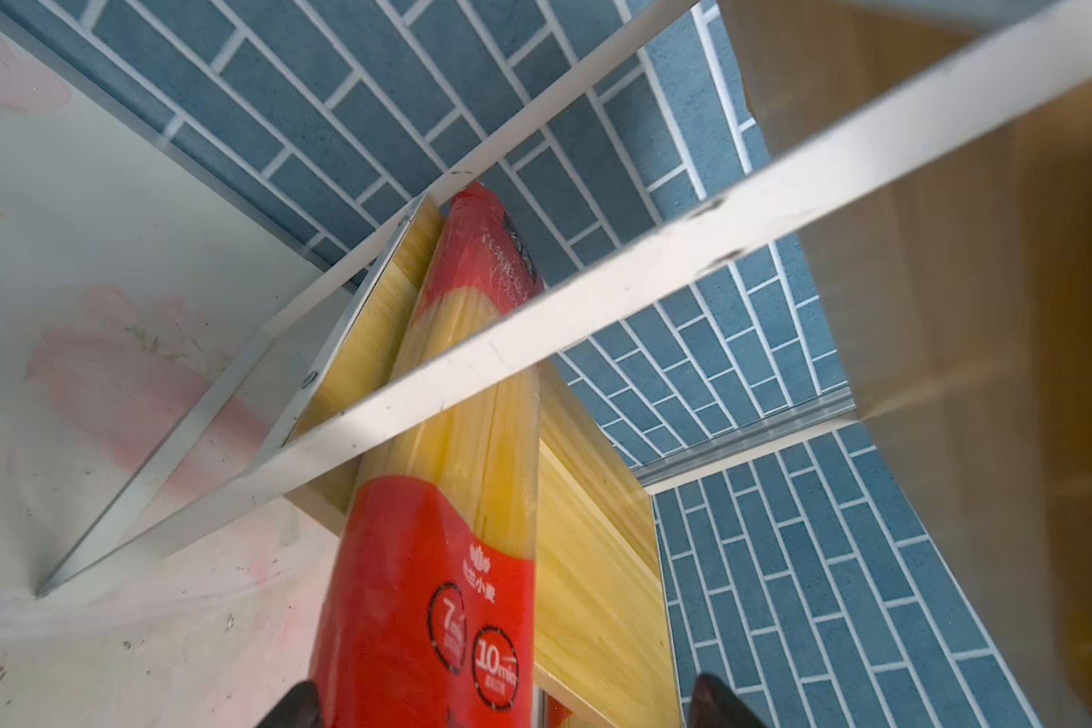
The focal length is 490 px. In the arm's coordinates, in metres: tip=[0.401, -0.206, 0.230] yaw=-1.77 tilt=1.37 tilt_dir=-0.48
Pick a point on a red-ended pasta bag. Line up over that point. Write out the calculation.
Red-ended pasta bag: pixel (426, 617)
Where the gripper would land: (389, 709)
Error right in the picture ≈ 0.005 m
Error up in the picture ≈ 0.020 m
Picture right, in the arm's axes = (cos(yaw), sin(yaw)) = (cos(-1.77), sin(-1.77)) = (-0.198, -0.980)
Picture up, in the arm's axes = (-sin(yaw), cos(yaw)) = (0.980, -0.198)
Move = error right · picture right + error up · picture up = 0.005 · (-0.198, -0.980) + 0.020 · (0.980, -0.198) = (0.019, -0.009) m
Goal = tip + move = (0.401, -0.206) + (0.019, -0.009) = (0.420, -0.215) m
Length of the move = √(0.019² + (-0.009)²) = 0.021 m
Lined up already (within 0.02 m)? 0.021 ≥ 0.02, so no
